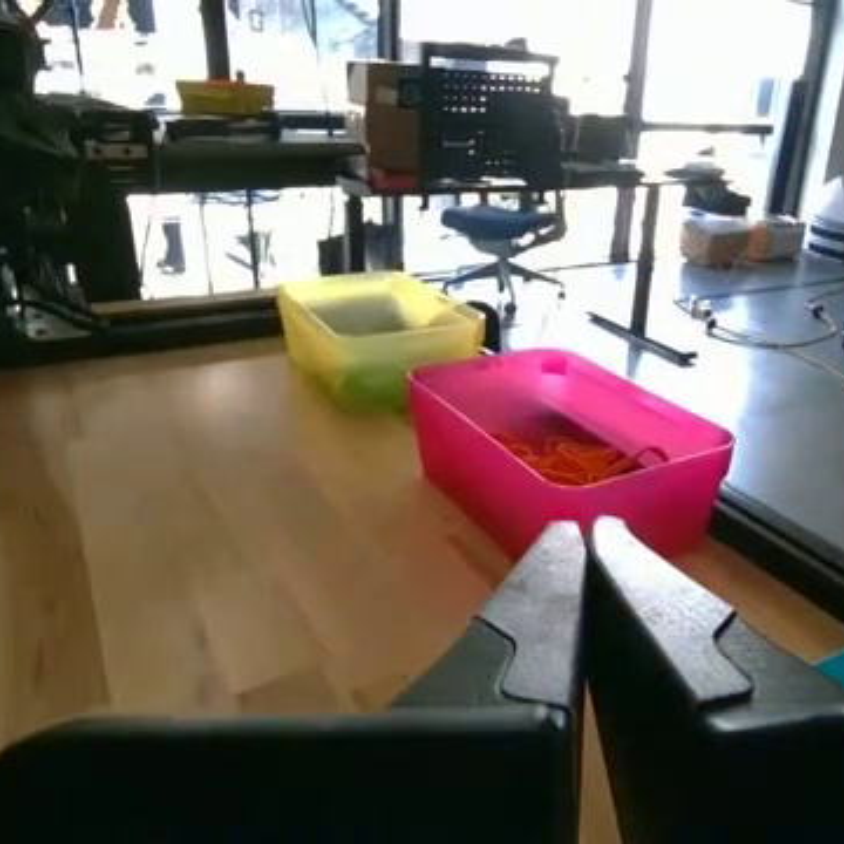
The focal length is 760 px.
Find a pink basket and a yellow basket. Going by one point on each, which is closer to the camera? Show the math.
Pink basket: at (528, 395), depth ≈ 55.0 cm
Yellow basket: at (209, 97), depth ≈ 132.8 cm
Comparison: 55.0 < 132.8
Closer to the camera: pink basket
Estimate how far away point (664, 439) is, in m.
0.468
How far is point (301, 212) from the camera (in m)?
3.343
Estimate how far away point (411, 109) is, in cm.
232.5
